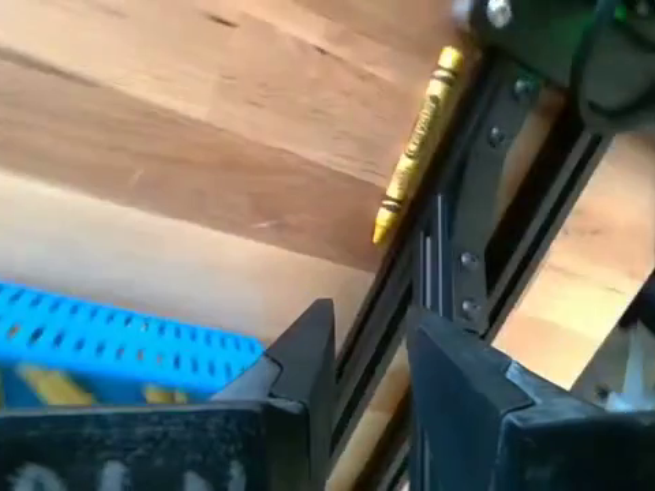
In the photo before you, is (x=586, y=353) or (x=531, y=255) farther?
(x=586, y=353)

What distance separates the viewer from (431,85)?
0.640ft

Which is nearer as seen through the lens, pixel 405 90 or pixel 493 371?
pixel 493 371

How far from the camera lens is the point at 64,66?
6.32 inches

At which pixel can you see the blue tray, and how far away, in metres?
(57, 334), 0.168 metres

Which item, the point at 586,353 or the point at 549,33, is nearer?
the point at 549,33

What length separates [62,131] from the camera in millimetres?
169

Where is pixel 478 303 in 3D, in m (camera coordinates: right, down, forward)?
(0.063, 0.024, 0.181)

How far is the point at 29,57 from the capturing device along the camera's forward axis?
0.16m

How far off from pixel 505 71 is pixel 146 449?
0.19 m

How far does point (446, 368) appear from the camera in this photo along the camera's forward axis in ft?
0.25

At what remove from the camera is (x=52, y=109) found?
165mm

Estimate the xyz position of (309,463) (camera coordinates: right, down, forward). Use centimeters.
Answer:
(-0.3, 3.2, 6.5)

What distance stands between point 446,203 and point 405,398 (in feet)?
0.43

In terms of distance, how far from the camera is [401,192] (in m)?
0.21

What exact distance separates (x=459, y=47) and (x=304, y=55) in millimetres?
69

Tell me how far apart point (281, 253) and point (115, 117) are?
0.295 ft

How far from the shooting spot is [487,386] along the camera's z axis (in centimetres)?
6.6
